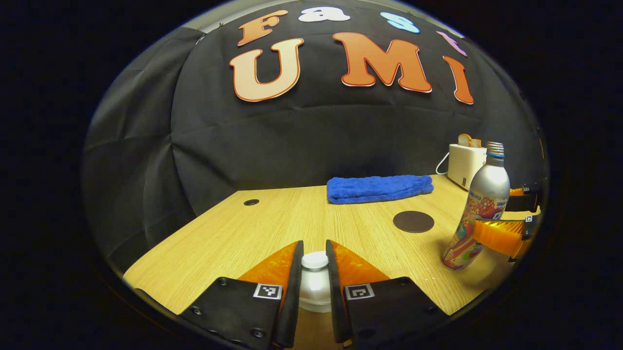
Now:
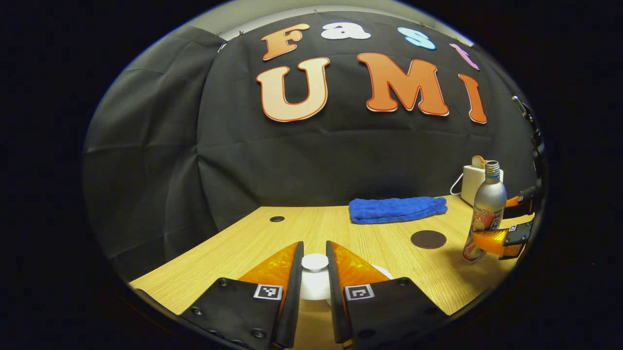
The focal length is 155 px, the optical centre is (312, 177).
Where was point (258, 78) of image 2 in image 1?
[231, 62]
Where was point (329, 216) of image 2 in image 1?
[305, 197]
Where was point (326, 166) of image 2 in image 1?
[300, 145]
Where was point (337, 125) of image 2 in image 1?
[310, 102]
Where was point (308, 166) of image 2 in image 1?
[281, 146]
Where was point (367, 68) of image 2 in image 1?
[343, 45]
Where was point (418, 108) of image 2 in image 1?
[398, 84]
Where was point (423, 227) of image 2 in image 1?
[407, 207]
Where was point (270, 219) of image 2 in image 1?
[245, 203]
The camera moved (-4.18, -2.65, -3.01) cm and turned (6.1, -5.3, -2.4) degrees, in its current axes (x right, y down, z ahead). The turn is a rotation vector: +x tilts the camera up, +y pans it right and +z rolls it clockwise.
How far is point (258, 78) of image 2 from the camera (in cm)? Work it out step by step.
Match in image 1: (231, 62)
Lens distortion: too large to triangulate
Depth ≈ 52.2 cm
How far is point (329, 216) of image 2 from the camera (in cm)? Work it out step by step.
Match in image 1: (305, 197)
Lens distortion: too large to triangulate
Depth ≈ 54.5 cm
